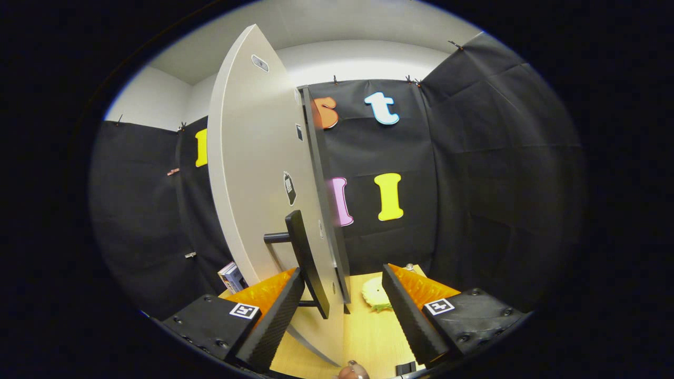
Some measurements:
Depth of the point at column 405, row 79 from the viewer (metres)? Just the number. 0.886
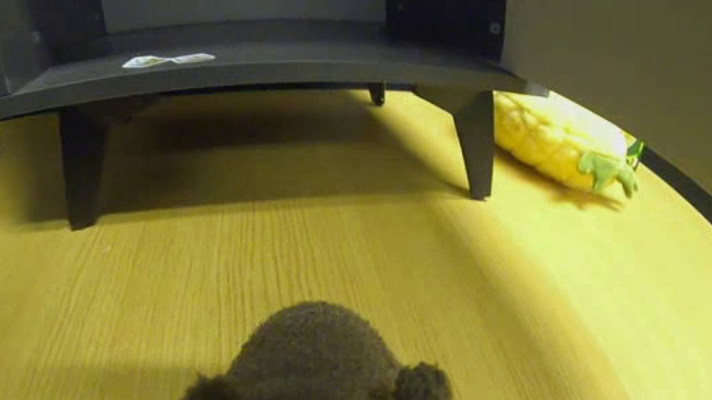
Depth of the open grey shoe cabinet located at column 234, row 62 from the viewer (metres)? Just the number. 0.235
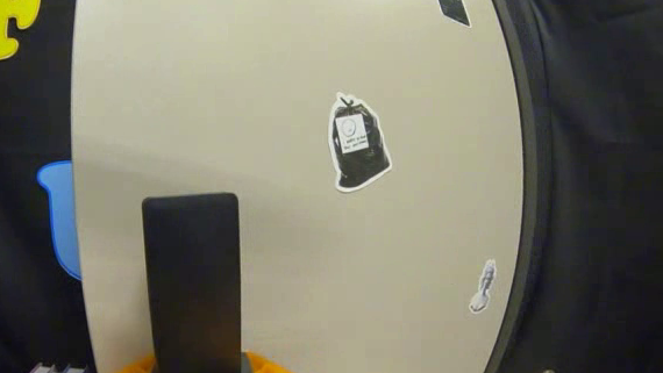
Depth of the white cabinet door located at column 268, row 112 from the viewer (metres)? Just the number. 0.135
